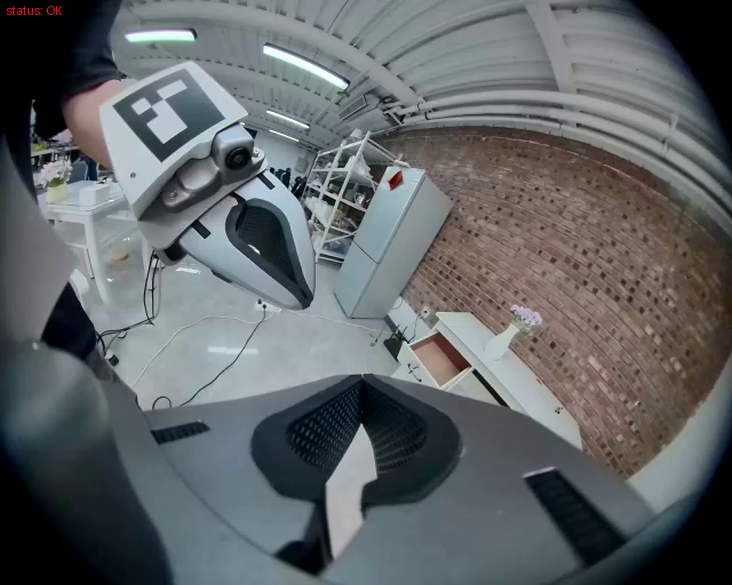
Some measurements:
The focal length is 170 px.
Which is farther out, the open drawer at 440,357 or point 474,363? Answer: the open drawer at 440,357
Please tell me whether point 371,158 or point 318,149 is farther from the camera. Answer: point 318,149
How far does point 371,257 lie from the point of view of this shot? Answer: about 1.58 m
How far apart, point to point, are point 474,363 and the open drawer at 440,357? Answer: about 0.24 m
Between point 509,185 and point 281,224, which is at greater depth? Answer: point 509,185
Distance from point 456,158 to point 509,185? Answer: about 0.75 m
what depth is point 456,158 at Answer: about 1.52 m
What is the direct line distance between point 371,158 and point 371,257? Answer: about 2.06 m
